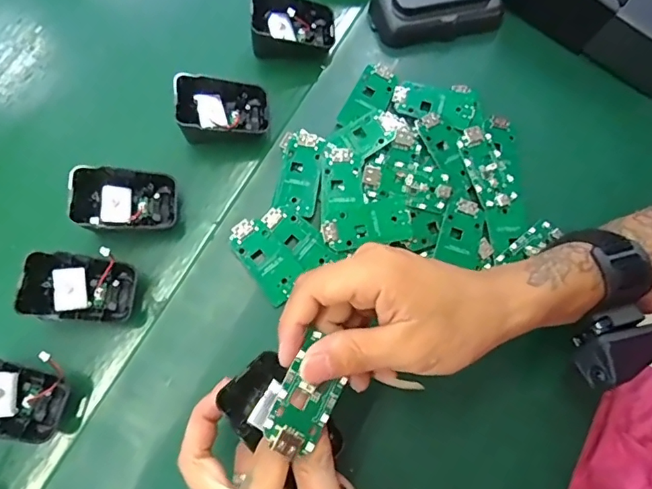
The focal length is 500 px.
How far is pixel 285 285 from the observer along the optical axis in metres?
0.350

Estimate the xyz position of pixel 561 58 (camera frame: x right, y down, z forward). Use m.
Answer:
(0.202, -0.160, 0.426)

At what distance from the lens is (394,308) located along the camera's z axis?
255 millimetres

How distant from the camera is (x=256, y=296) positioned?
1.148ft

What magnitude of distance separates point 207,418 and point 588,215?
1.024ft

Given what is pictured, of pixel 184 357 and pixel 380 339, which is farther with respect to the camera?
pixel 184 357

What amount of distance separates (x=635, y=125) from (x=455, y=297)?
0.280m

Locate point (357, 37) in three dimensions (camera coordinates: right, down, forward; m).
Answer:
(0.026, -0.172, 0.412)

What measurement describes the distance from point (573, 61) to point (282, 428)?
0.383m

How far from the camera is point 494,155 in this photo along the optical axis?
38.2cm

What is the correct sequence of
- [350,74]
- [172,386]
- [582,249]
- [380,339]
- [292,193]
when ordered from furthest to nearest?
[350,74], [292,193], [172,386], [582,249], [380,339]

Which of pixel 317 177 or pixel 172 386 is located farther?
pixel 317 177

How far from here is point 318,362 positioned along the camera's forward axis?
24.9 cm

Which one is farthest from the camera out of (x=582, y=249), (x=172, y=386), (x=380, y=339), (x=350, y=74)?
(x=350, y=74)

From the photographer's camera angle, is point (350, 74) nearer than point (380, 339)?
No

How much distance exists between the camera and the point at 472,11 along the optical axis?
0.407m

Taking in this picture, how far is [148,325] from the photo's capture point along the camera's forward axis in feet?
1.151

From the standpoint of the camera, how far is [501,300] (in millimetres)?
273

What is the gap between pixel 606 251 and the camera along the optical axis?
29.5 cm

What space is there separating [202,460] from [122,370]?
0.325 feet

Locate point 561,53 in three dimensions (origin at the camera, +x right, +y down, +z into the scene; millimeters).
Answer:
(202, -164, 426)

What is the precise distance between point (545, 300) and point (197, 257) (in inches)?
9.16

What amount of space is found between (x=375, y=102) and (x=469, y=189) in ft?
0.333
